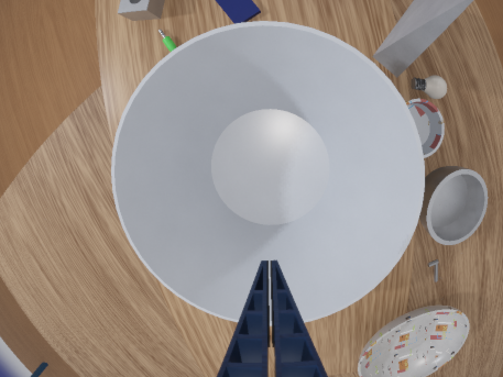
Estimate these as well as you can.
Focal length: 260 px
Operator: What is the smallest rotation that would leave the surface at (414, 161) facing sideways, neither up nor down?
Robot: 31 degrees
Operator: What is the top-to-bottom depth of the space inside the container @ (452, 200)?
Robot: 3 centimeters
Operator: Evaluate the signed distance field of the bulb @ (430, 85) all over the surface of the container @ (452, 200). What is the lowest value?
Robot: 7 centimeters
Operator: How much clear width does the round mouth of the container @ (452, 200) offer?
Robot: 7 centimeters
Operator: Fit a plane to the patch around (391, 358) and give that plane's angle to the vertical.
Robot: 63 degrees
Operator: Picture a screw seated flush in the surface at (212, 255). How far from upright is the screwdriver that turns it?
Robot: 60 degrees
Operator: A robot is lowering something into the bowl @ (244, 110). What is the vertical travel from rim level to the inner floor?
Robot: 9 centimeters
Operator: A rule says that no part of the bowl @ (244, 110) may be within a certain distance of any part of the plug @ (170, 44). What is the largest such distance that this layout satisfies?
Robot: 8 centimeters
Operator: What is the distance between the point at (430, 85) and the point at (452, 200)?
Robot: 13 centimeters
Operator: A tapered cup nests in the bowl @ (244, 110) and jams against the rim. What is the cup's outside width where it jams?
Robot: 22 centimeters
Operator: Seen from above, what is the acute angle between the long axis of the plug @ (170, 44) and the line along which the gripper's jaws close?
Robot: 57 degrees
